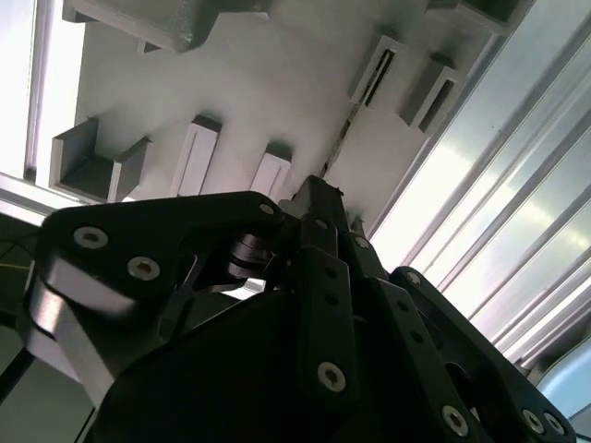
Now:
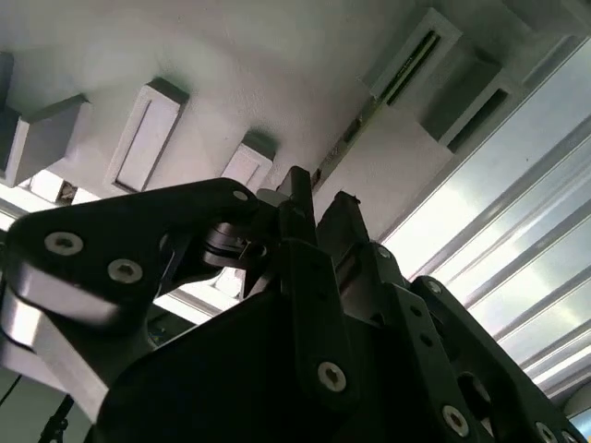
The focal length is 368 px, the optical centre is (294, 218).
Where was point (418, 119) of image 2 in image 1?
[396, 110]
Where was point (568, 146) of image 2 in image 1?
[524, 111]
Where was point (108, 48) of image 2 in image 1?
[161, 101]
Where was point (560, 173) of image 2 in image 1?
[523, 133]
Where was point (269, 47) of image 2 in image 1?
[274, 80]
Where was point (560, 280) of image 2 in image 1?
[547, 222]
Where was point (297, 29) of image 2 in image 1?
[292, 63]
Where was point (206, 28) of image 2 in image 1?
[227, 75]
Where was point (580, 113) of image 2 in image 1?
[526, 83]
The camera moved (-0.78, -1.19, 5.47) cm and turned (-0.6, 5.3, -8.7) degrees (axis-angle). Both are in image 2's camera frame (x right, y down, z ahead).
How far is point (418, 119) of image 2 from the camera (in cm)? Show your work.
Match in image 1: (396, 110)
Lens distortion: small
Without the rotation = (396, 110) rotated by (0.6, -5.3, 8.7) degrees = (376, 122)
Disparity in x = 376 − 418 = -42 px
Pixels from centre = 376 − 294 = 82 px
Depth = (focal length × move right − pixels from centre × move ahead) / disparity = (368 × (-0.78) − 82 × 5.47) / (-42) = (-287.04 − 448.54) / (-42) = -735.58 / (-42) = 17.5 cm
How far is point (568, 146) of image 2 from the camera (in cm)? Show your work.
Match in image 1: (524, 111)
Lens distortion: small
Without the rotation = (524, 111) rotated by (0.6, -5.3, 8.7) degrees = (493, 144)
Disparity in x = 493 − 568 = -75 px
Pixels from centre = 493 − 294 = 199 px
Depth = (focal length × move right − pixels from centre × move ahead) / disparity = (368 × (-0.78) − 199 × 5.47) / (-75) = (-287.04 − 1088.53) / (-75) = -1375.57 / (-75) = 18.3 cm
